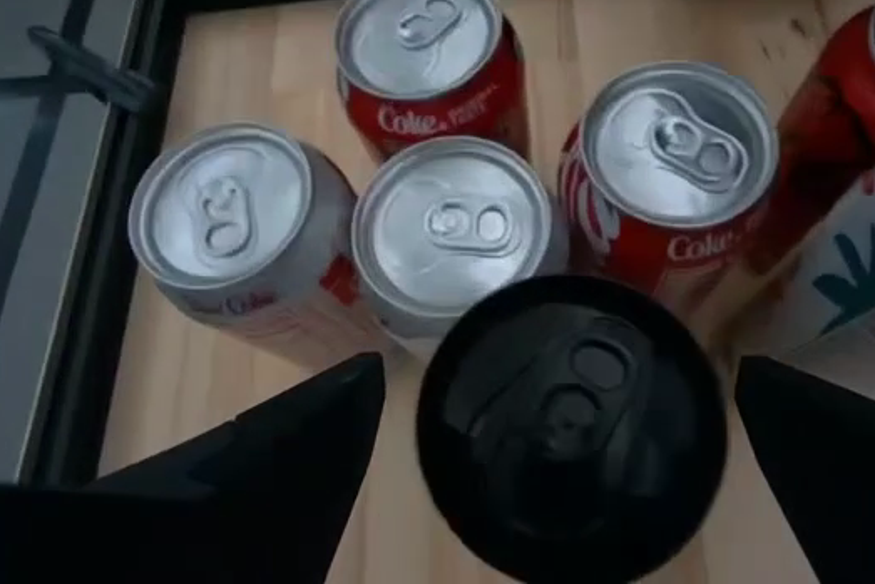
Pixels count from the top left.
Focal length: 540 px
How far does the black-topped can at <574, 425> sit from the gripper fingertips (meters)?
It's 0.016 m.

